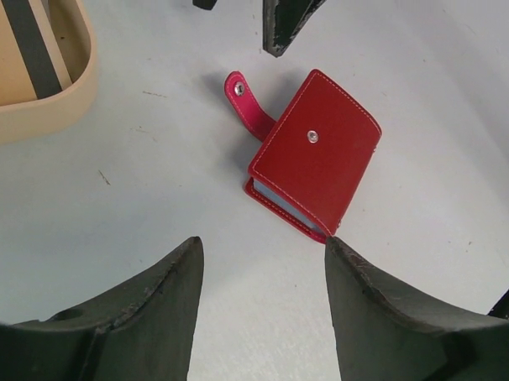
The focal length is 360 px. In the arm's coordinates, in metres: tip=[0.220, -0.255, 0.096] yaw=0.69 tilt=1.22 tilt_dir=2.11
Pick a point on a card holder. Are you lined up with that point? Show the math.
Card holder: pixel (311, 159)
Going straight down, the gripper lands at: (211, 270)
Gap right in the picture ≈ 0.058 m
Gap up in the picture ≈ 0.074 m
Picture right, in the arm's axes = (cos(yaw), sin(yaw)) = (cos(0.69), sin(0.69)) = (0.771, 0.637)
Picture up, in the arm's axes = (-sin(yaw), cos(yaw)) = (-0.637, 0.771)
Move = gap right · picture right + gap up · picture up = 0.058 · (0.771, 0.637) + 0.074 · (-0.637, 0.771) = (-0.002, 0.094) m
New position = tip + move = (0.220, -0.255) + (-0.002, 0.094) = (0.218, -0.161) m
Length of the move = √((-0.002)² + 0.094²) = 0.094 m
Lined up (within 0.02 m)? 0.094 ≥ 0.02, so no
